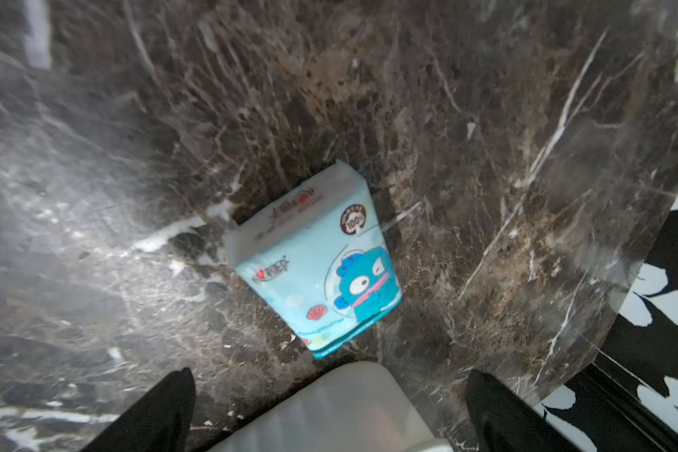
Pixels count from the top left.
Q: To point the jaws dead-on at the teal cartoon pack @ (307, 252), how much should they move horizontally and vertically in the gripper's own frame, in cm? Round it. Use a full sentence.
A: The sideways and vertical offset from the gripper's axis to the teal cartoon pack @ (307, 252) is 1 centimeter left and 4 centimeters up.
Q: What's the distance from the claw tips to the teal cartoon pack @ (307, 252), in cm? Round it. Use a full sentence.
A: The Euclidean distance from the gripper fingertips to the teal cartoon pack @ (307, 252) is 5 centimeters.
